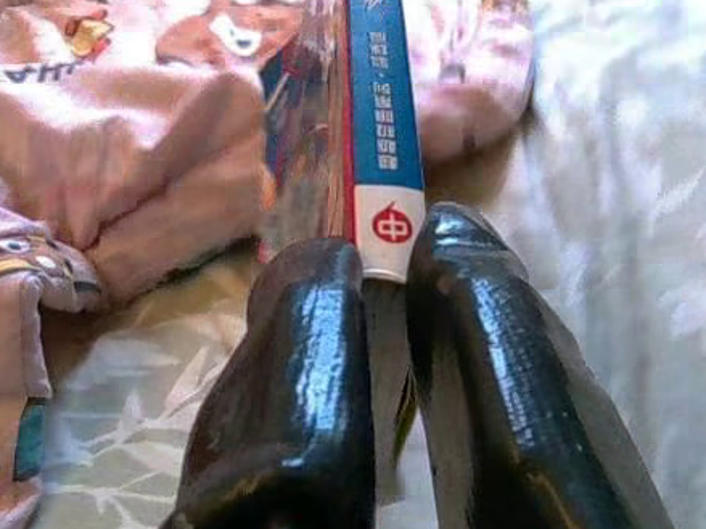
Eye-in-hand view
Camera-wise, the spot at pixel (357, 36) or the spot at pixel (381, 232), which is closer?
the spot at pixel (381, 232)
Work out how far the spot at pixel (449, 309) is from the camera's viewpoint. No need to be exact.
71 mm
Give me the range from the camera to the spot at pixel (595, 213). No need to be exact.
343 mm
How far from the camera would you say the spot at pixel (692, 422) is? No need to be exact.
244 mm
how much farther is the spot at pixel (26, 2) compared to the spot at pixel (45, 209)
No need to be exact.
469 mm
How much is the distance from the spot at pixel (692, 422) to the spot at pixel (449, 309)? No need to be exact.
219 mm
